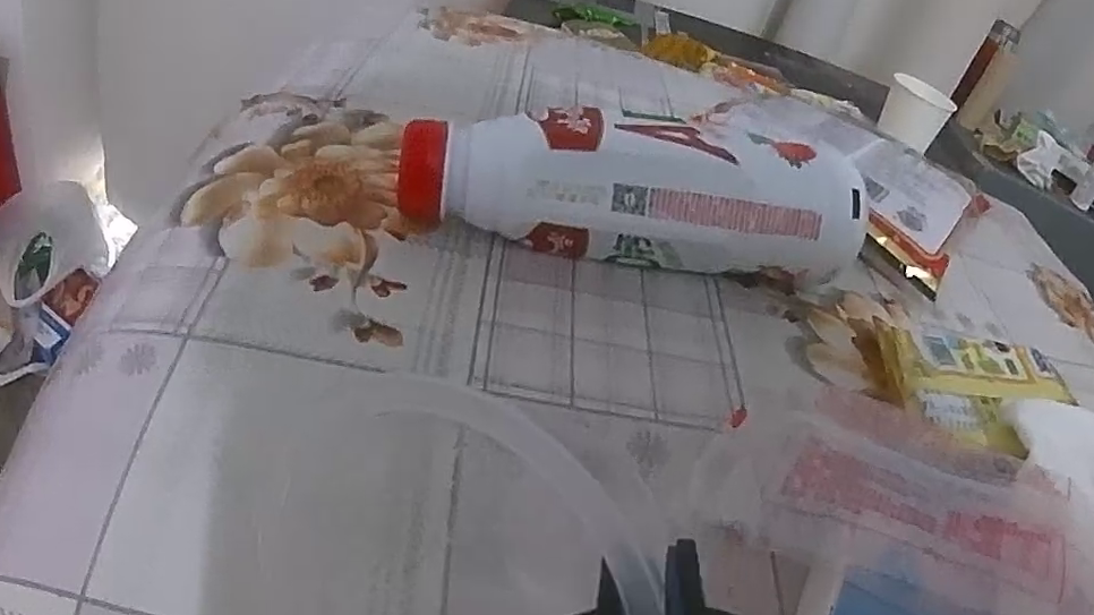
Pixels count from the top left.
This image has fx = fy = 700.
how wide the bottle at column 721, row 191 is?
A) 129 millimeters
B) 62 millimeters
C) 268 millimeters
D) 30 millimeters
B
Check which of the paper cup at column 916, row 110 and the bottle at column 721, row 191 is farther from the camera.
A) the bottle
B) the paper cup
B
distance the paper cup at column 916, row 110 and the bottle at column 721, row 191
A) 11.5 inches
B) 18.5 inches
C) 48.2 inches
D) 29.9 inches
B
